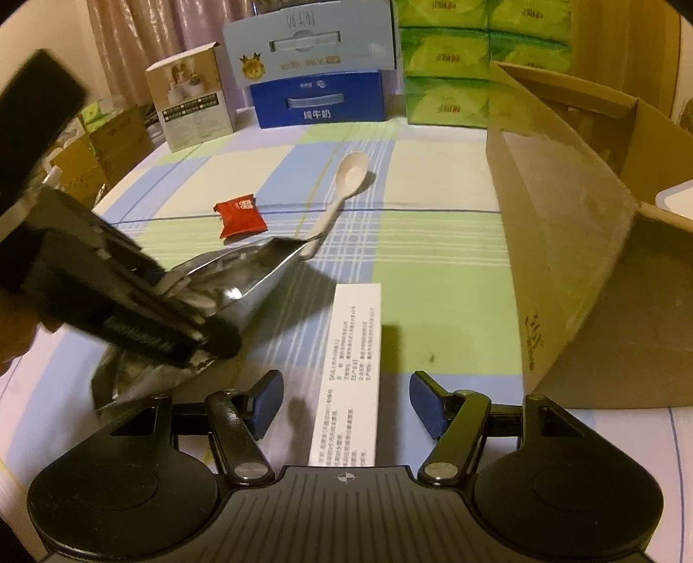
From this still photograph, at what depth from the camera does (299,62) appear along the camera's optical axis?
0.411 m

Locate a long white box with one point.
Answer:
(350, 367)

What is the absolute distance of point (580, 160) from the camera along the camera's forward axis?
0.098 m

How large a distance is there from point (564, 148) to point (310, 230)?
22.4 cm

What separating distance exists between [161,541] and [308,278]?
0.222m

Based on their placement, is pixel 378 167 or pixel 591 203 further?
pixel 378 167

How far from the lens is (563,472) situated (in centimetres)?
4.9

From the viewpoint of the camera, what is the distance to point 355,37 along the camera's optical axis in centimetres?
36.8

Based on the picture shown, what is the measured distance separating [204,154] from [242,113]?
8.66 inches

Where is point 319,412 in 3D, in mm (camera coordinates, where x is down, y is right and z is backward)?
(41, -9, -112)

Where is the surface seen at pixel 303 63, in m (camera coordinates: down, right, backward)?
(-0.374, -0.066, -0.413)

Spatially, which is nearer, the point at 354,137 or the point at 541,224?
the point at 541,224

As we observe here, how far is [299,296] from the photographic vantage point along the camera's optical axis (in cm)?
23.8

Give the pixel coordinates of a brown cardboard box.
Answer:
(563, 269)

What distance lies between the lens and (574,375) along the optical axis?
0.410ft

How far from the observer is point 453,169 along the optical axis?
34.2 cm

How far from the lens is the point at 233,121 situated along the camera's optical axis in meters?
0.526

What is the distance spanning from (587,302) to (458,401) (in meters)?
0.063

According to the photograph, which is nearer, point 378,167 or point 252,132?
point 378,167
